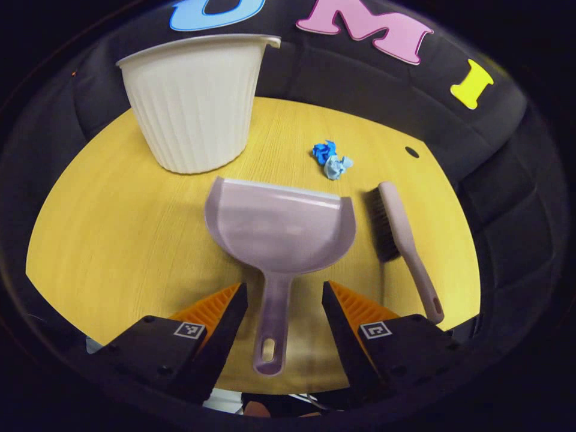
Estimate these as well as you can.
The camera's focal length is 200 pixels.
Who is nearer to the camera, point (345, 324) or point (198, 208)?

point (345, 324)

whether point (224, 322) is farther from the viewer than point (410, 338)
(yes/no)

Yes.

Quick one: depth of point (135, 310) in m? Number only.

0.131

How far away from the viewer does point (185, 173) sit in m? Number only.

0.227

